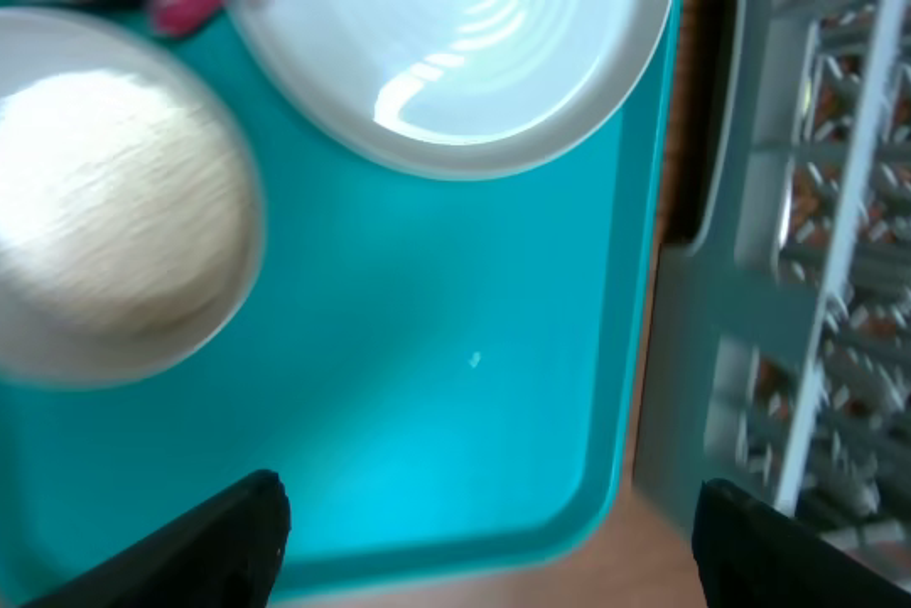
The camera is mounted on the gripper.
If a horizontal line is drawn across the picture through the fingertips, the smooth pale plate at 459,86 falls above it.
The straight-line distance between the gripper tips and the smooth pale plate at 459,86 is 7.7 inches.
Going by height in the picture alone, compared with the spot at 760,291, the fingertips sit lower.
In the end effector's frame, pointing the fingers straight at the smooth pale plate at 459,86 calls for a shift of 0.6 inches to the left and 2.1 inches up.
